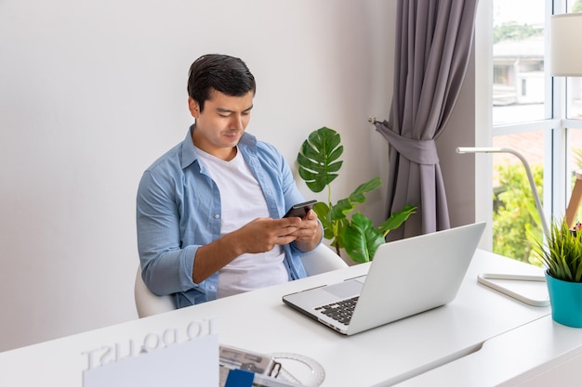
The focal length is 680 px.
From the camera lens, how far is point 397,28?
3236 millimetres

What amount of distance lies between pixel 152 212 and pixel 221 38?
1105 millimetres

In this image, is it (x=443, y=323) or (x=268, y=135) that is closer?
(x=443, y=323)

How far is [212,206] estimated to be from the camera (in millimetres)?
2133

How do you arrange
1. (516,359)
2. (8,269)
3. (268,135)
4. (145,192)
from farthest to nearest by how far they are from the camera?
(268,135) → (8,269) → (145,192) → (516,359)

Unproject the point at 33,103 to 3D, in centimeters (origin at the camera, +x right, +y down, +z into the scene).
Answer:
(-94, -33, 247)

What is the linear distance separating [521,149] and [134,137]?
2.06 m

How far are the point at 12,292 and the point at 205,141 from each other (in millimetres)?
998

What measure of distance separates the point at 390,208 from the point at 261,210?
1.35 meters

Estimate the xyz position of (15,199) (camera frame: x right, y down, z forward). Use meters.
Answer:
(-1.01, 0.02, 2.48)

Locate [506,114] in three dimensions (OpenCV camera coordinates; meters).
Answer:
(1.13, -0.41, 3.55)

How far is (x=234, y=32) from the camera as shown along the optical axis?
2895 millimetres

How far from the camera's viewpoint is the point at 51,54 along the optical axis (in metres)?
2.48

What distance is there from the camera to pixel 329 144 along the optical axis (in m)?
3.11

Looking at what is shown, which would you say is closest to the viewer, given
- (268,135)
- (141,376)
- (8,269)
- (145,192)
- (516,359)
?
(141,376)

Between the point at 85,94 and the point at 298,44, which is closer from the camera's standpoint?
the point at 85,94

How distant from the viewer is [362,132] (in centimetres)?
342

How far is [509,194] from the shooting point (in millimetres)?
3668

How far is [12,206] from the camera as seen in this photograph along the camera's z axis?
2.48 meters

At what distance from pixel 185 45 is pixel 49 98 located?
59cm

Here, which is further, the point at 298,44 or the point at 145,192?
the point at 298,44

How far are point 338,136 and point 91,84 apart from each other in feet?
3.68

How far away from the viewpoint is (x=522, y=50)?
3.58 meters
